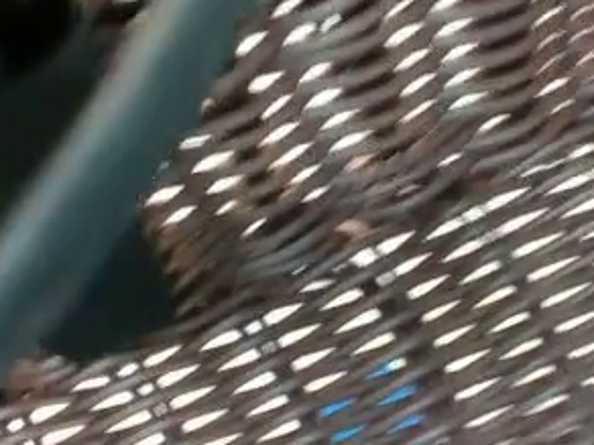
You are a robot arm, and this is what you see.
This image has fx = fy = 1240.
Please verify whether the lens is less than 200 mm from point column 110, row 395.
No
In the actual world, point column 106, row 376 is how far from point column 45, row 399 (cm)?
1.5 cm
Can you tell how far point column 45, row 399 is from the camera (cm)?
29.6 cm
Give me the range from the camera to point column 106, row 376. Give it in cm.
29.7 cm
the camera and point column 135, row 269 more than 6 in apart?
Yes
